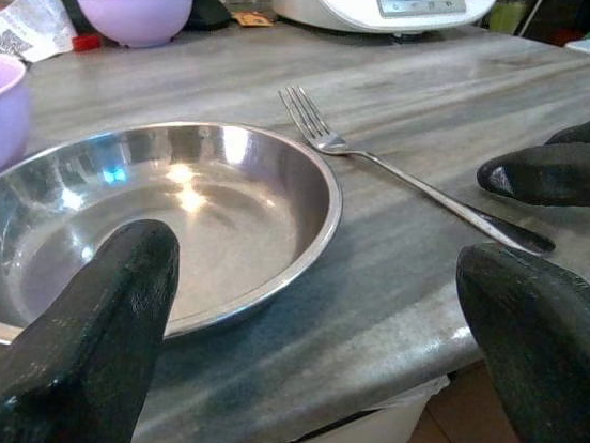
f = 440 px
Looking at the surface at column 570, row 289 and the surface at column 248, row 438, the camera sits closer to the surface at column 570, row 289.
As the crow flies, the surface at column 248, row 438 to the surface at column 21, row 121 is 177 mm.
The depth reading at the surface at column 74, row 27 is 523 mm.
